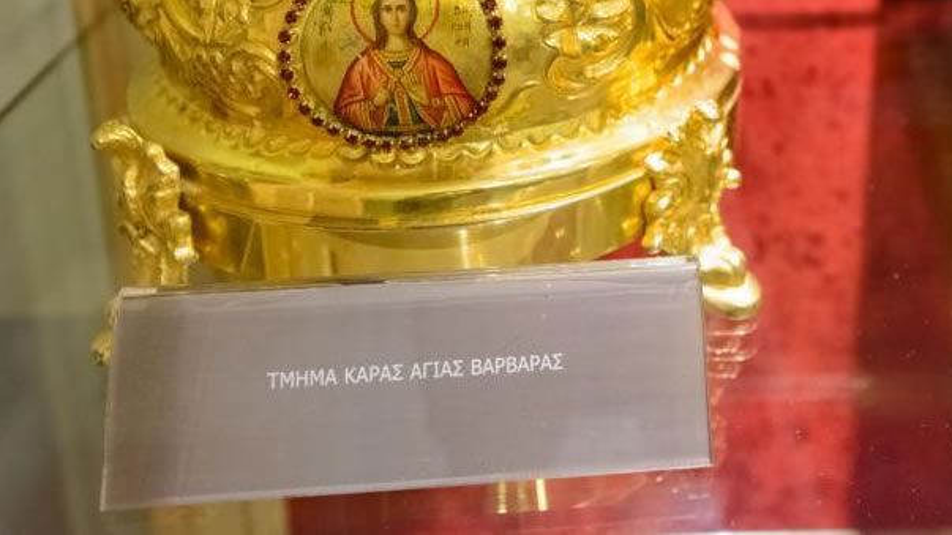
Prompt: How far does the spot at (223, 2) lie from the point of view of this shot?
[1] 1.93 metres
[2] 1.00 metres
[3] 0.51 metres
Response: 3

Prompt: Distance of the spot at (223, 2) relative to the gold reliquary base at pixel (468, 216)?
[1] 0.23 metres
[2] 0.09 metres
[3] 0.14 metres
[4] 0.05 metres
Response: 2

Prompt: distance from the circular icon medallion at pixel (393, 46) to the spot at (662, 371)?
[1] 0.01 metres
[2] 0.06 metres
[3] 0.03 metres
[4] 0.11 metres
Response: 4

